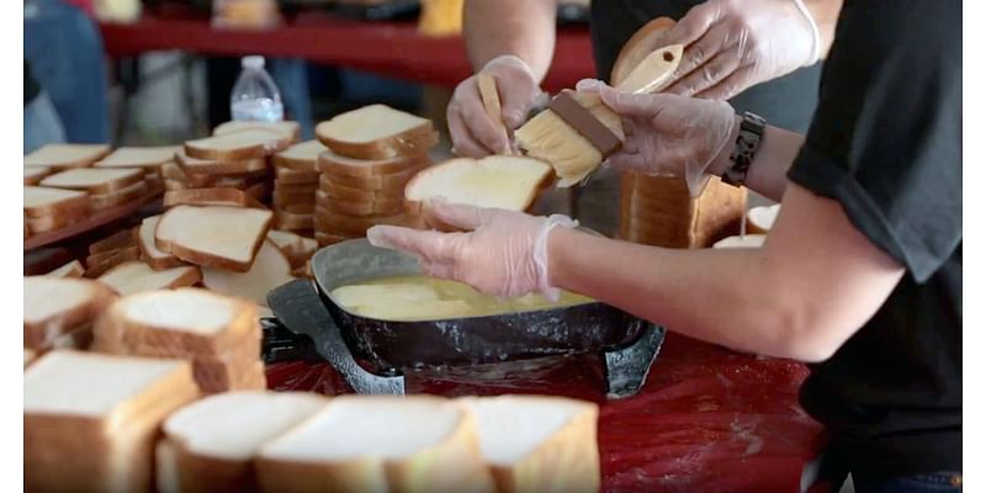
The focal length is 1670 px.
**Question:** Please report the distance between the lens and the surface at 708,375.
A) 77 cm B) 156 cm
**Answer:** B

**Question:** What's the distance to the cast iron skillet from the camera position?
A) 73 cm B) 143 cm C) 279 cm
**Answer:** B

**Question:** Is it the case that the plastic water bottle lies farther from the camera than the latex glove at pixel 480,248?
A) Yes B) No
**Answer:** A

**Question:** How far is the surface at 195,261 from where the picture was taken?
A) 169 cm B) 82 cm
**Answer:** A

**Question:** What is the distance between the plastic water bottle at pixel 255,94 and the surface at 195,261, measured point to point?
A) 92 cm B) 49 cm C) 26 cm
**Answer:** A

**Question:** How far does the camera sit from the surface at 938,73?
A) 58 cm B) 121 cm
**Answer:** B

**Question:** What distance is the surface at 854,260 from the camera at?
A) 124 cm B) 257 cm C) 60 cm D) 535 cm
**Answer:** A

